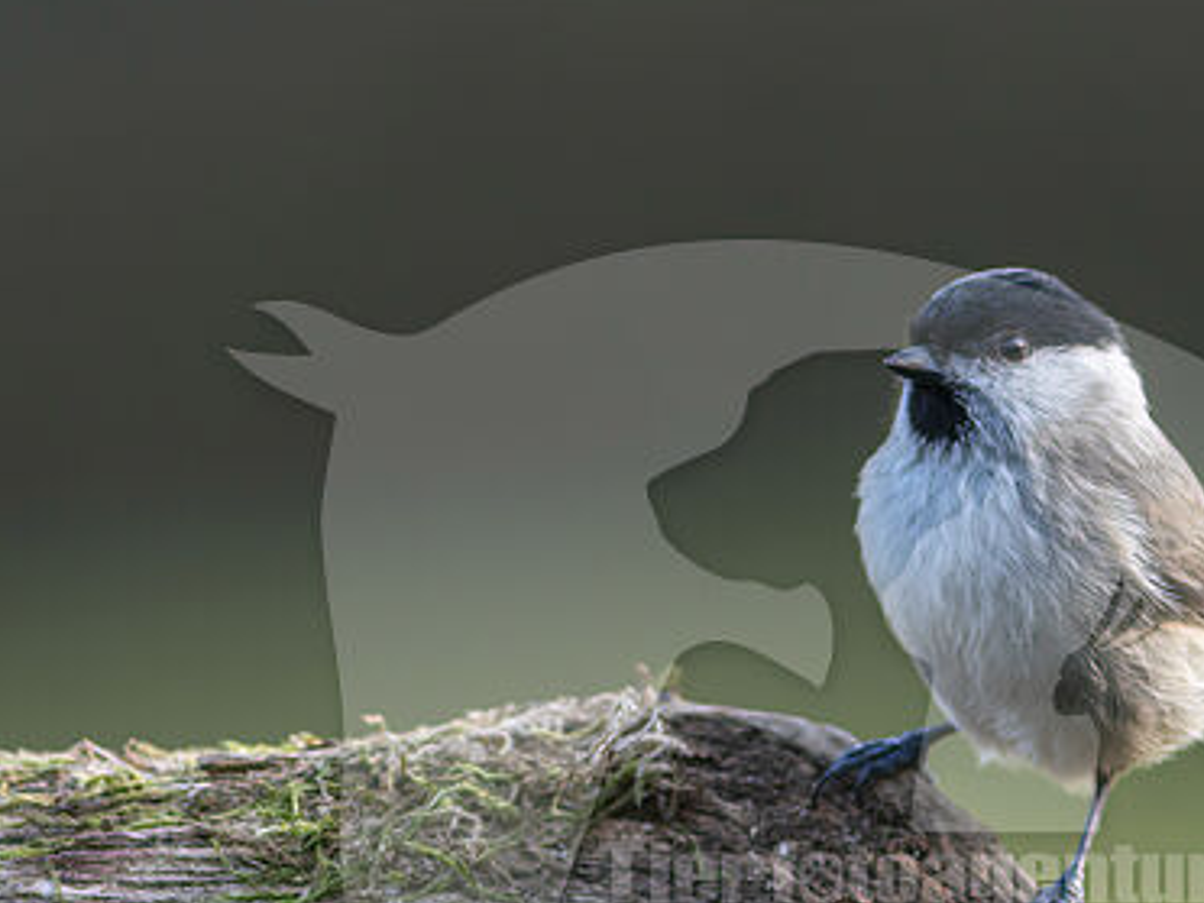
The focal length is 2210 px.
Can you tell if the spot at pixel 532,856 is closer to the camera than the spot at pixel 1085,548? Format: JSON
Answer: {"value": true}
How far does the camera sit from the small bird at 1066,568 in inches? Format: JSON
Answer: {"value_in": 10.7}
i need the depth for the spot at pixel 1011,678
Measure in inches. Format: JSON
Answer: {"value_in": 10.7}
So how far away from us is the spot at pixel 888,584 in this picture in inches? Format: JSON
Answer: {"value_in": 10.8}
